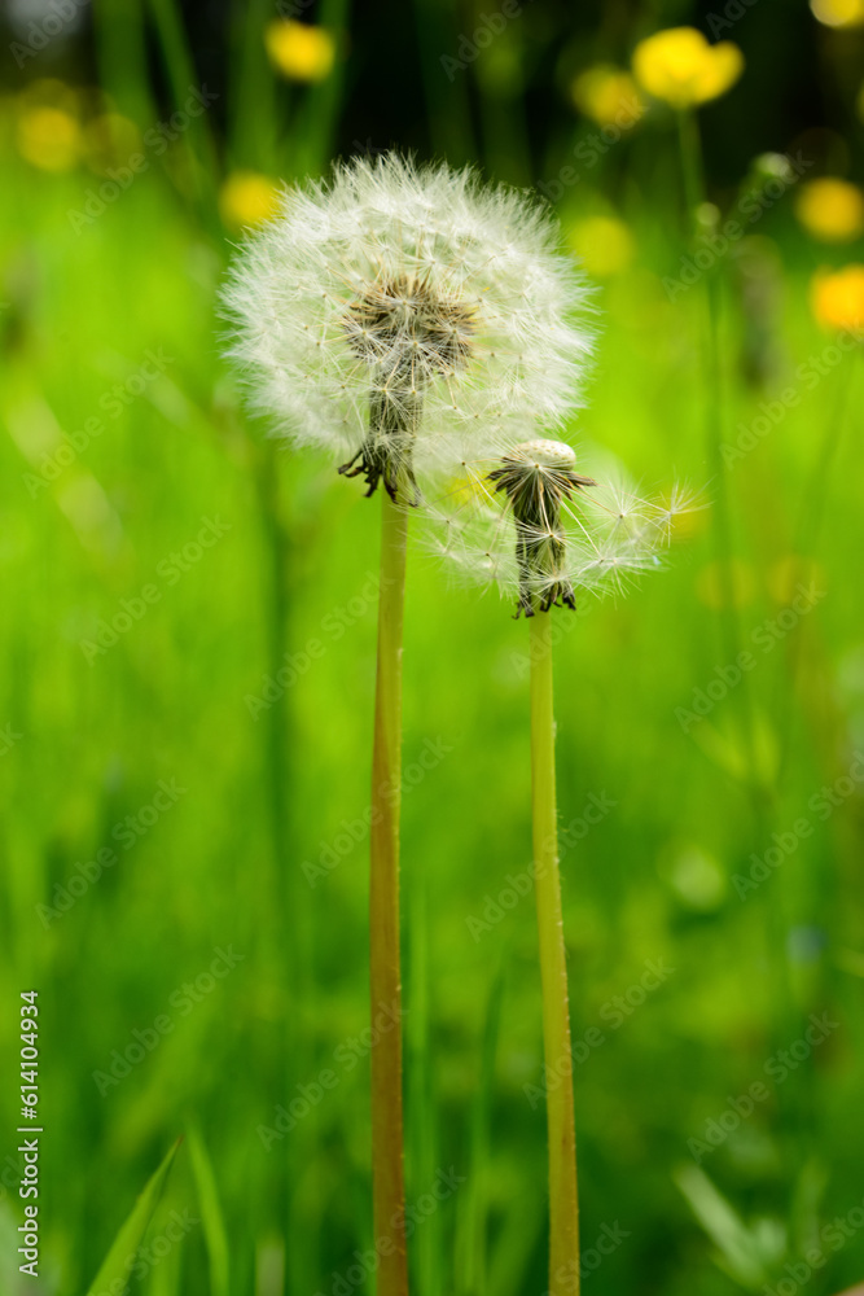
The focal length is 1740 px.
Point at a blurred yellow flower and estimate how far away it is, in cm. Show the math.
Location: (685, 66)
Endpoints: (634, 62), (742, 70)
Span in pixels = √((742 − 634)² + (70 − 62)²) = 108 px
Physical span ≈ 2.1 cm
Distance from the camera = focal length × physical span ÷ span in pixels = 1740 × 2.1 ÷ 108 = 33.8 cm
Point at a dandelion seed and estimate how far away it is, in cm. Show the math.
Location: (409, 319)
Endpoints: (226, 303), (591, 335)
Span in pixels = √((591 − 226)² + (335 − 303)²) = 366 px
Physical span ≈ 5.3 cm
Distance from the camera = focal length × physical span ÷ span in pixels = 1740 × 5.3 ÷ 366 = 25.2 cm
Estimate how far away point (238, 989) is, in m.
0.340
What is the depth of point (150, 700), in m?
0.397
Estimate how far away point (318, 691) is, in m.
0.436
